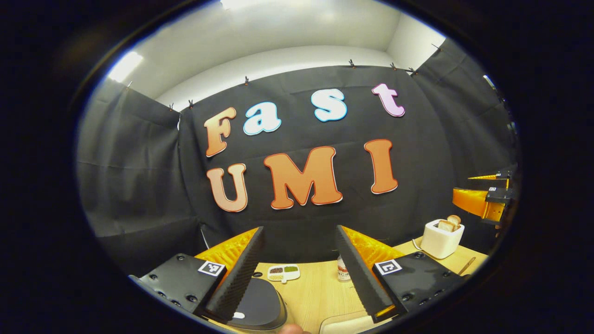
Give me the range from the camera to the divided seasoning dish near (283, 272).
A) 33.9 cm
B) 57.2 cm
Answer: B
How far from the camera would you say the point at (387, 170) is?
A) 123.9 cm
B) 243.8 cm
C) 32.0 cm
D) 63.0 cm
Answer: D
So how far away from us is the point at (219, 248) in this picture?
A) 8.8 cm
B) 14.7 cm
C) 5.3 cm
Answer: A
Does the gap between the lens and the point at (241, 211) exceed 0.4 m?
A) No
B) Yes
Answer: B
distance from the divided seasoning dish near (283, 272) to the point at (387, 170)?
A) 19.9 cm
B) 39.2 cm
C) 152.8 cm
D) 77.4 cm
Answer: D
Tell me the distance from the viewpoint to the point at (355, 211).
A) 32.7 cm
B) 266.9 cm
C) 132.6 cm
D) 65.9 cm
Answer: D
